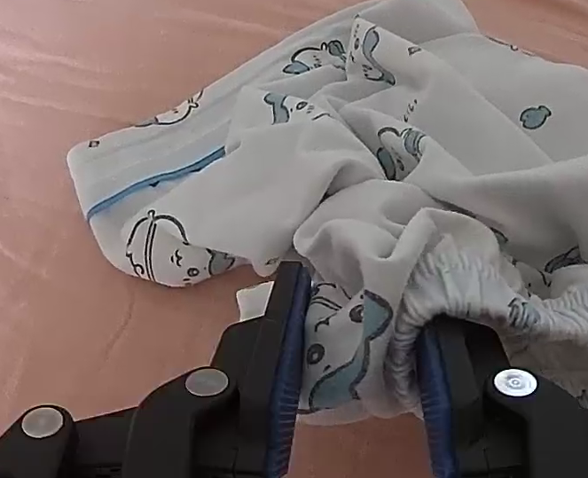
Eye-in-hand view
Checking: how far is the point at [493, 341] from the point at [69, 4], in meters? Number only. 0.276
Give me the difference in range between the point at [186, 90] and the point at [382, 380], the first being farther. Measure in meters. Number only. 0.125
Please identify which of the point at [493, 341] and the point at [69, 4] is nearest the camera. point at [493, 341]
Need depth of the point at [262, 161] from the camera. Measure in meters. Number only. 0.165
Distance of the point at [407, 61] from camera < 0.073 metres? No
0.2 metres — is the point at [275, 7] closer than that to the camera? No
